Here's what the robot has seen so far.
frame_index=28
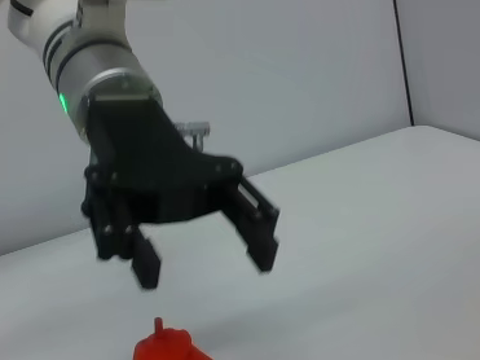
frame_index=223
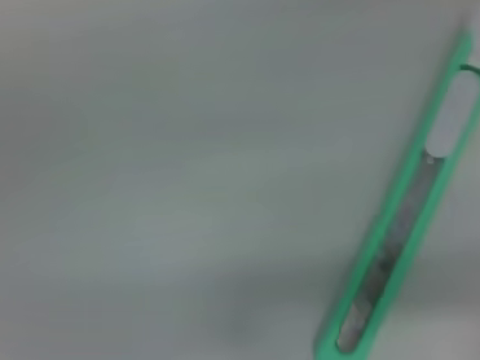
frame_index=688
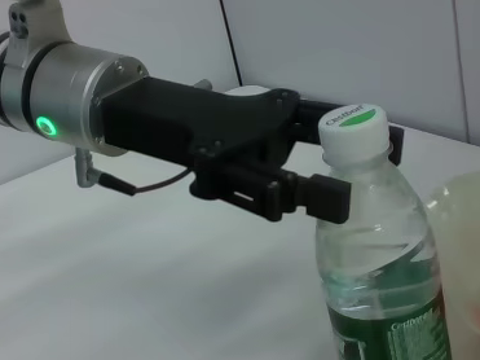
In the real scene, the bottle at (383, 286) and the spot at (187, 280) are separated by 264 mm, point to point.
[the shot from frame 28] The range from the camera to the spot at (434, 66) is 943 mm.
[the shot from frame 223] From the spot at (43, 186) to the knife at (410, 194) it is 120 mm.
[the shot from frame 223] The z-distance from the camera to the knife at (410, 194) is 248 mm.
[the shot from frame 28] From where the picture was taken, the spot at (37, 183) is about 876 mm away.
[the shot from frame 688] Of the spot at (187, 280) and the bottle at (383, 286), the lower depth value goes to the bottle at (383, 286).
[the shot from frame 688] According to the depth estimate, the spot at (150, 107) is 391 mm from the camera.
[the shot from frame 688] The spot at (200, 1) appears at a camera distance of 990 mm.
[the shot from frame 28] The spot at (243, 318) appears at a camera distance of 620 mm.
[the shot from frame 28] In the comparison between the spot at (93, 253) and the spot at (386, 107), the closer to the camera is the spot at (93, 253).
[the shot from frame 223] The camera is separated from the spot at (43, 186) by 261 mm.
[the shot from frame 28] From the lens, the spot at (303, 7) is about 935 mm away.
